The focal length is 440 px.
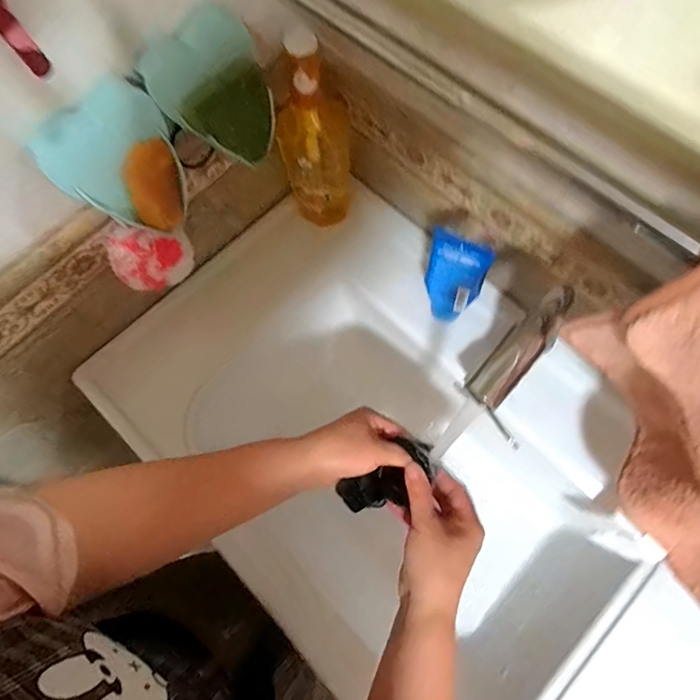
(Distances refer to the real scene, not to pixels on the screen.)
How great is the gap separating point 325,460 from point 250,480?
69 millimetres

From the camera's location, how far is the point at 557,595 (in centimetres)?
54.8

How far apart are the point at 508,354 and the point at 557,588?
15.99 inches

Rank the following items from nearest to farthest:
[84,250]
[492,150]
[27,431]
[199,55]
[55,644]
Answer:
[55,644] < [199,55] < [492,150] < [84,250] < [27,431]

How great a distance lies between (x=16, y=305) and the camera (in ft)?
1.51

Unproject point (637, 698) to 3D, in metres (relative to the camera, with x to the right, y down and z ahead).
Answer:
(0.309, 0.375, 0.475)

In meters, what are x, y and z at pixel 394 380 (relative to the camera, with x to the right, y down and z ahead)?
(0.083, 0.057, 0.816)

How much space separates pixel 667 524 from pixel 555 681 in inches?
8.58

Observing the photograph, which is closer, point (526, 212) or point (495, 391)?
point (495, 391)

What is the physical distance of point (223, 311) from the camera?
0.66m

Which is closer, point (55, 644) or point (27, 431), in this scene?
point (55, 644)

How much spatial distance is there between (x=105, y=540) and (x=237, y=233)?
444mm

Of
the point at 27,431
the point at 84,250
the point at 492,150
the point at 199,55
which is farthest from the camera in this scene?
the point at 27,431

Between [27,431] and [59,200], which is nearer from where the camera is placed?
[59,200]

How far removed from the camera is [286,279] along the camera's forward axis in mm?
662

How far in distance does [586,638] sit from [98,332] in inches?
26.70

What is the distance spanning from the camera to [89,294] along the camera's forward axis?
0.52 meters

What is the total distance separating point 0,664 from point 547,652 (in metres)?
0.52

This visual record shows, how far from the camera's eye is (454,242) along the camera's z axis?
1.532 feet

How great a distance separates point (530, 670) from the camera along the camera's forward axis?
0.49 m

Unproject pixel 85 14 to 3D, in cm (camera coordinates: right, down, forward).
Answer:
(-19.8, -25.2, 33.1)

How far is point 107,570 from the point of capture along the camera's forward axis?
1.083 feet

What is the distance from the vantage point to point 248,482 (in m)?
0.38
